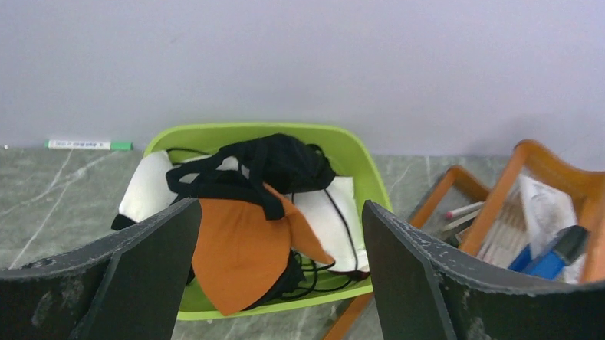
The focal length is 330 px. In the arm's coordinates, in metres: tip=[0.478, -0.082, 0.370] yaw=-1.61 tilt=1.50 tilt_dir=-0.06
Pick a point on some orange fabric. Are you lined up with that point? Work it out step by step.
Orange fabric: at (244, 243)
Spot straight below the gripper: (228, 331)
Gap right in the picture ~ 0.002 m
Gap up in the picture ~ 0.081 m
Picture right, in the arm's axes = (cos(yaw), sin(yaw)) = (cos(-1.61), sin(-1.61)) = (-0.039, -0.999)
Picture up, in the arm's axes = (-sin(yaw), cos(yaw)) = (0.999, -0.039)
Move = gap right * picture right + gap up * picture up = 0.002 * (-0.039, -0.999) + 0.081 * (0.999, -0.039) = (0.081, -0.005) m
Target = tip + move = (0.478, -0.082) + (0.081, -0.005) = (0.559, -0.087) m
Distance to move = sqrt(0.081**2 + (-0.005)**2) = 0.081 m
Lined up (within 0.02 m)? 0.081 >= 0.02, so no
